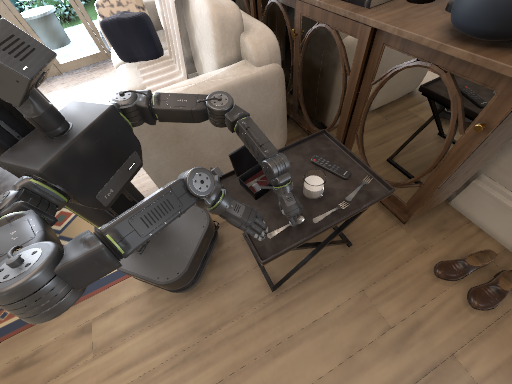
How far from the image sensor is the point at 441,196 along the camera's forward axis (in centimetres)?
116.7

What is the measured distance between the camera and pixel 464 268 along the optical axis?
1.07m

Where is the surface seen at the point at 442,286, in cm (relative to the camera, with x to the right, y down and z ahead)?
(92.7, 47.0, 109.3)

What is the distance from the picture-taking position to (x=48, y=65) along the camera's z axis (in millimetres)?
477

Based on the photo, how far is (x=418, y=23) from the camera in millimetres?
802

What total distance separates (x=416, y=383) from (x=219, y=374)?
2.722 ft

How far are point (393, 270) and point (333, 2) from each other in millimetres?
1358

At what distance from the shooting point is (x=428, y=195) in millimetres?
1030

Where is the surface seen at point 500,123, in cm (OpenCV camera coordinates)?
(78.5, -22.0, 70.6)

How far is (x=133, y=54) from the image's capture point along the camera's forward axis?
189.7cm

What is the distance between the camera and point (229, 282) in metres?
1.22

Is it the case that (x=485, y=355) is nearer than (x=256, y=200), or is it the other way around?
(x=256, y=200)

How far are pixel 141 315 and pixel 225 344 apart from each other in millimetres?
484

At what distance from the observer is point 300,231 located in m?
0.77

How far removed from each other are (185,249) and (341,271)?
0.83m

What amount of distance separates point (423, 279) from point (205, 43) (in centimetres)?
173.4

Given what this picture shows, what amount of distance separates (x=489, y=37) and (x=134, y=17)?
6.860 feet

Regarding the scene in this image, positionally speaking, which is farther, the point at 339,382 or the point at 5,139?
the point at 339,382

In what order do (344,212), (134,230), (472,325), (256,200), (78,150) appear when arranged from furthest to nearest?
(472,325)
(256,200)
(344,212)
(78,150)
(134,230)

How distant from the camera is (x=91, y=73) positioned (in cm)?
305.7

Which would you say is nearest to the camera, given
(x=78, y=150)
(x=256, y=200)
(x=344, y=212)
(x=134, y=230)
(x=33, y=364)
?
(x=134, y=230)

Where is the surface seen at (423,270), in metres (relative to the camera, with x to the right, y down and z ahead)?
(0.872, 0.409, 1.144)
